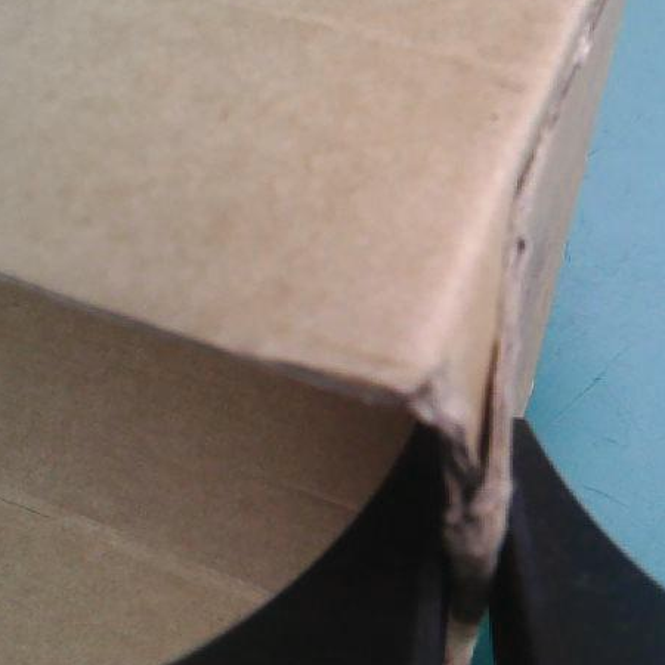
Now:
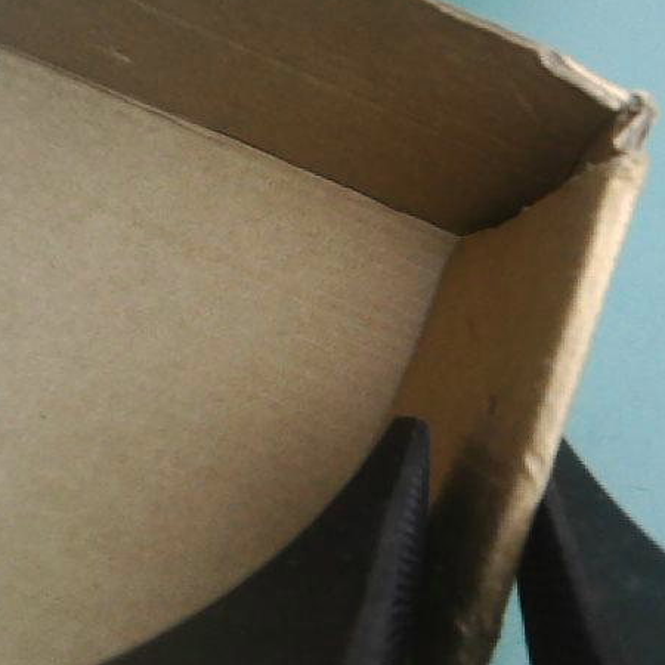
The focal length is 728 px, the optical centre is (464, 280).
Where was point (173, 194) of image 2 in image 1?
out of view
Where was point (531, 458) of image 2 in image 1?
moved
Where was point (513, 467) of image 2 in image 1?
moved
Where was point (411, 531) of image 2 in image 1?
on the gripper
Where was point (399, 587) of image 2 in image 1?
on the gripper
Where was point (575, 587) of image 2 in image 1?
on the gripper
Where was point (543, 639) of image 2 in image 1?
on the gripper
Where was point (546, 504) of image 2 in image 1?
on the gripper
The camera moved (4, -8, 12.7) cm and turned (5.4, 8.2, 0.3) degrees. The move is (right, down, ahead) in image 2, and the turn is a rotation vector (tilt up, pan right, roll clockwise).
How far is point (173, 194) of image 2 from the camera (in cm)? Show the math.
Match in image 1: out of view, so can't triangulate
Depth ≈ 17.9 cm
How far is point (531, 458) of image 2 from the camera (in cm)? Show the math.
Match in image 1: it moved, so can't triangulate
Depth ≈ 9.4 cm
